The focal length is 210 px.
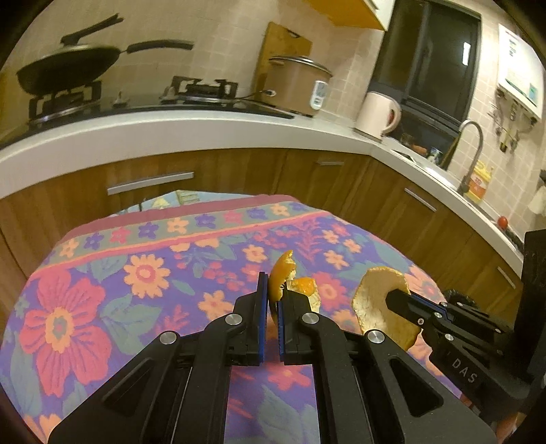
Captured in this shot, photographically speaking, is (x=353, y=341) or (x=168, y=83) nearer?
(x=353, y=341)

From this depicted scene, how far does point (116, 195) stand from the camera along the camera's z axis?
0.799 feet

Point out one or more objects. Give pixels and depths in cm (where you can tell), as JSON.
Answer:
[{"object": "white kitchen counter", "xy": [205, 126], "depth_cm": 27.5}, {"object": "kettle", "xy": [377, 114], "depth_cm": 78.2}, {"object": "floral cloth", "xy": [102, 290], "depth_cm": 14.3}, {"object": "wok", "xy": [68, 68]}, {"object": "curled peel", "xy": [282, 270], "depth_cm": 10.0}, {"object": "rice cooker", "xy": [297, 85], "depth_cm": 65.4}]

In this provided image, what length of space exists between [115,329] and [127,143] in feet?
0.712

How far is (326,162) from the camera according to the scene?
0.572 metres

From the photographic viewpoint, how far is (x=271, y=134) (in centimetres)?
37.0

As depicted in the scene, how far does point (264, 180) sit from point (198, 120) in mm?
225

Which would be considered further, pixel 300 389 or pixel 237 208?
pixel 237 208

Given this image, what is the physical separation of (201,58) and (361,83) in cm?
96.3

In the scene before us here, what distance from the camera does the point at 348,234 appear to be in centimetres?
30.9

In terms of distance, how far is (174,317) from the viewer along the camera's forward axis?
153mm

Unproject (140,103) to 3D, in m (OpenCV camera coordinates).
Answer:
(-0.494, -0.459, 0.567)

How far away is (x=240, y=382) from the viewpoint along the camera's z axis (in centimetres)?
12.3

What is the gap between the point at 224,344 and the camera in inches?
2.50

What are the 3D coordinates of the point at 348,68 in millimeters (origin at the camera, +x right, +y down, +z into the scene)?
(436, -916, 902)

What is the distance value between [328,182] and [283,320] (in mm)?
638

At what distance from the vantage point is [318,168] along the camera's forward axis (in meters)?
0.575

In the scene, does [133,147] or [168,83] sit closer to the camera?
[133,147]
